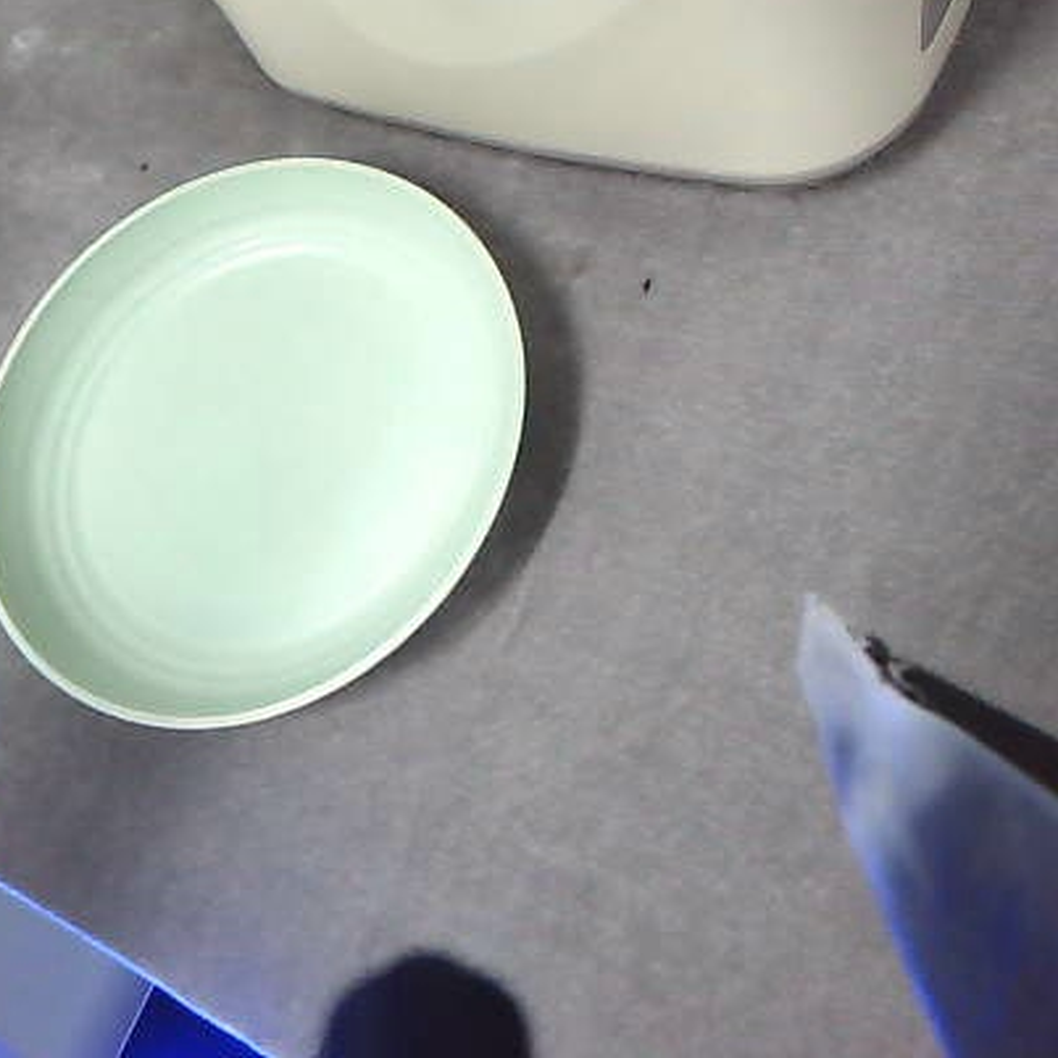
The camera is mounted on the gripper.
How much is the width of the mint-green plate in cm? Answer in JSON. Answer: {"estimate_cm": 20.0}
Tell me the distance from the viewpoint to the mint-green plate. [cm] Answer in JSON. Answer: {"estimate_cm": 40.8}
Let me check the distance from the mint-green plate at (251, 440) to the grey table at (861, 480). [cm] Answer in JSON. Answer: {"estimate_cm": 19.6}
